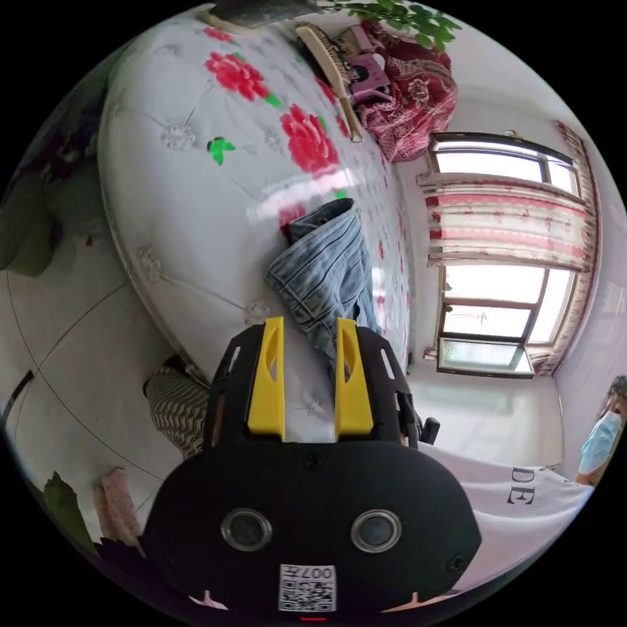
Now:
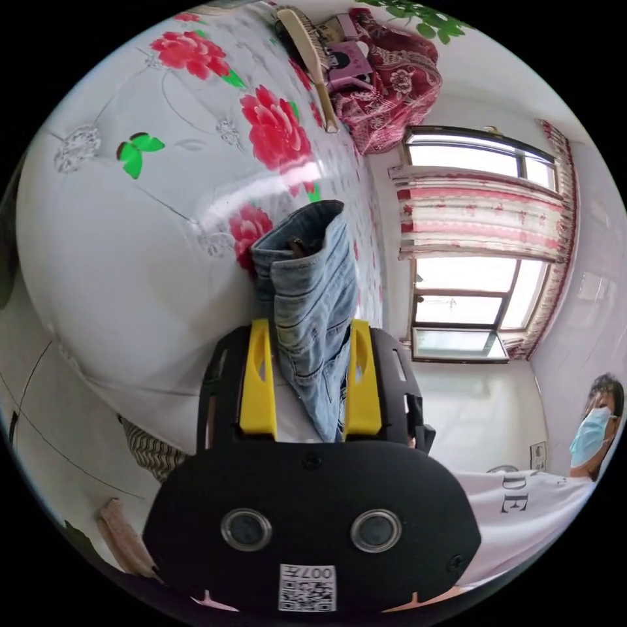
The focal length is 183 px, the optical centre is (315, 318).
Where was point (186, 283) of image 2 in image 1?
[249, 239]
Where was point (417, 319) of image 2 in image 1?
[445, 329]
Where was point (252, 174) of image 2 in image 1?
[292, 176]
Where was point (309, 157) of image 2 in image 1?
[337, 165]
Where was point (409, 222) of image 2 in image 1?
[437, 229]
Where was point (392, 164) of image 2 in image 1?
[420, 171]
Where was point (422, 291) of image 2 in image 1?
[451, 300]
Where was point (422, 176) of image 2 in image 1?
[449, 182]
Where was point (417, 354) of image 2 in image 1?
[442, 365]
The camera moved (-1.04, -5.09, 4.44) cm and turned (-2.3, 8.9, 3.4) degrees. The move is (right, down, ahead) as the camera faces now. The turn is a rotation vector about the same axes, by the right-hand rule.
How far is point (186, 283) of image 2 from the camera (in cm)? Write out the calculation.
In image 1: (249, 239)
Lens distortion: too large to triangulate
Depth ≈ 8.8 cm
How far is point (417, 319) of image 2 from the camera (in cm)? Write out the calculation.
In image 1: (445, 329)
Lens distortion: too large to triangulate
Depth ≈ 232.0 cm
